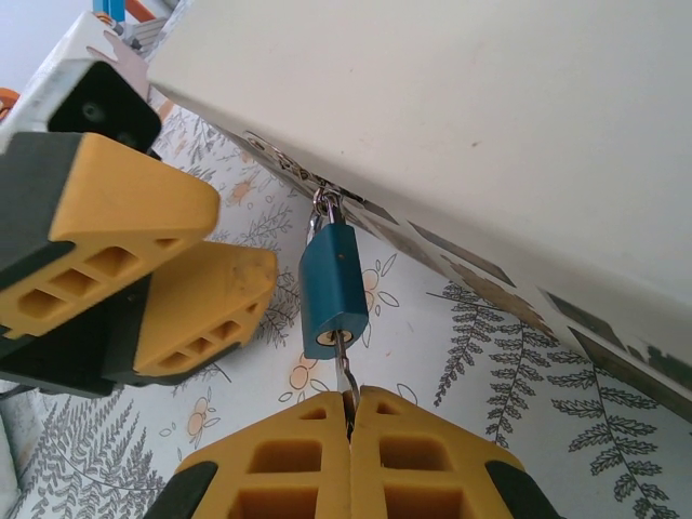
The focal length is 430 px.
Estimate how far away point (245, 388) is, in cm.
18.0
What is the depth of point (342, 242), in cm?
9.9
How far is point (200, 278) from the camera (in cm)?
16.2
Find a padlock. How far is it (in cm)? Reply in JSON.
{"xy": [330, 278], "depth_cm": 9.4}
